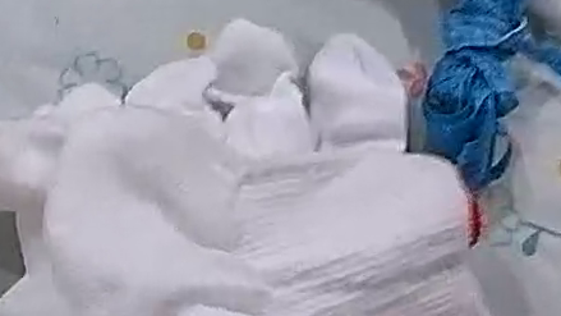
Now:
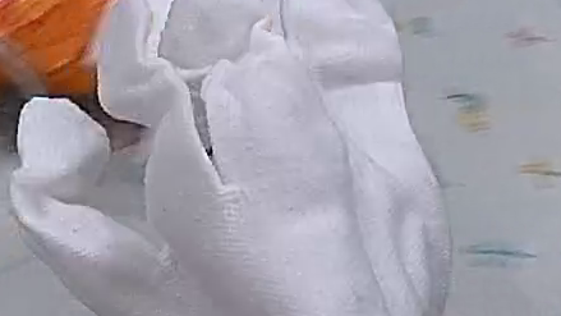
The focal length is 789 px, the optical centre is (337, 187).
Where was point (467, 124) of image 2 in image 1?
out of view
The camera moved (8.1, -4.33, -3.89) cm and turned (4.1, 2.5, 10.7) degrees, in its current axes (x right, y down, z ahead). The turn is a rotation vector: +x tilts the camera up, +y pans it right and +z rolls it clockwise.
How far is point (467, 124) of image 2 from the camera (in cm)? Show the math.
Same point in image 1: out of view, so can't triangulate
Estimated depth ≈ 28.8 cm
